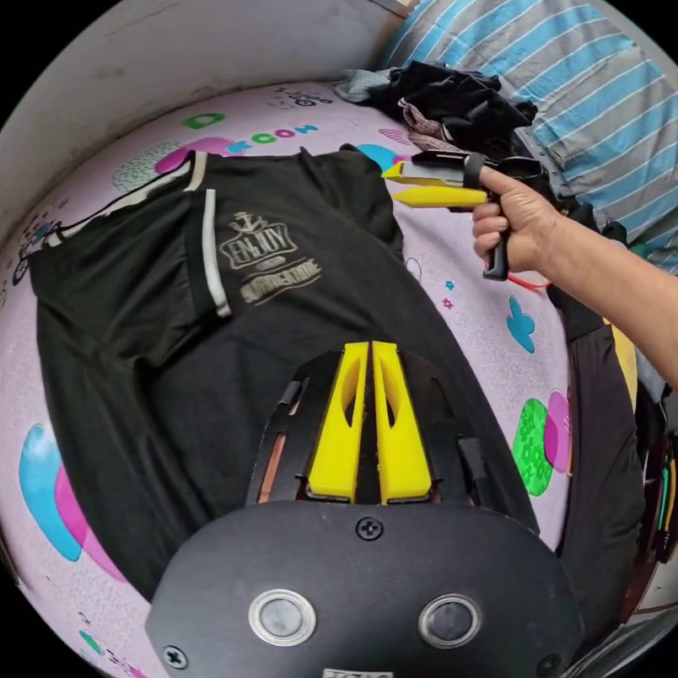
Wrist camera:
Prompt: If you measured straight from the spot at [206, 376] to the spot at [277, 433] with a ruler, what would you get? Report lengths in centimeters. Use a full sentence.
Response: Between the spot at [206, 376] and the spot at [277, 433], the distance is 16.6 cm.

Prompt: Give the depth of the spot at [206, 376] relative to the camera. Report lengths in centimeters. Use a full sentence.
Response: Along the camera's viewing axis, the spot at [206, 376] is 20.6 cm out.

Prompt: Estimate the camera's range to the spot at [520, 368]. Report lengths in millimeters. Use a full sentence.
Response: The spot at [520, 368] is at a depth of 326 mm.

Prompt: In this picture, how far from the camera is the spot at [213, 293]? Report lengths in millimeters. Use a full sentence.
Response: The range from the camera to the spot at [213, 293] is 229 mm.

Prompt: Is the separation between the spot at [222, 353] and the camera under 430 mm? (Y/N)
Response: Y

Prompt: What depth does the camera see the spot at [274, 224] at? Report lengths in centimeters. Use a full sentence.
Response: The z-distance from the camera to the spot at [274, 224] is 28.9 cm.

